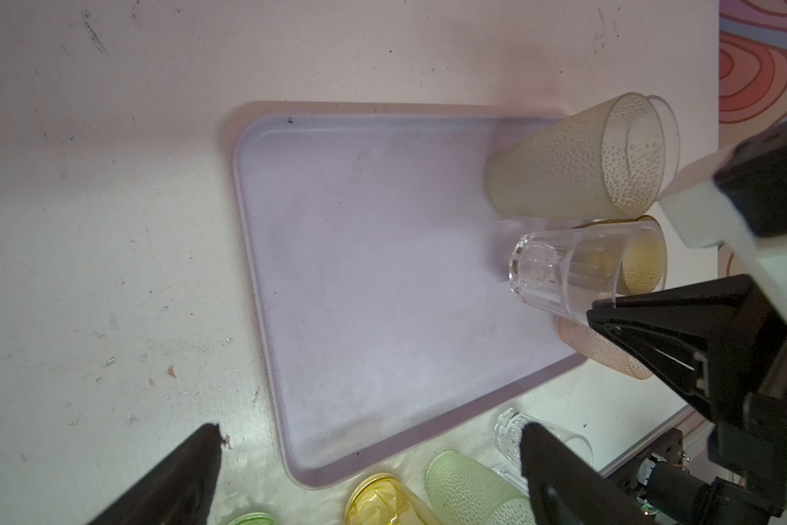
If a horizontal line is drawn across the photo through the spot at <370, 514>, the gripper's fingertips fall above it.
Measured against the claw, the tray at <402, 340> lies right.
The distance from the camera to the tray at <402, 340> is 280 mm.
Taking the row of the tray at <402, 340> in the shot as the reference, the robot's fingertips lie below it.
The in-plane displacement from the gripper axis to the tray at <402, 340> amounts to 31 mm to the right and 93 mm down.
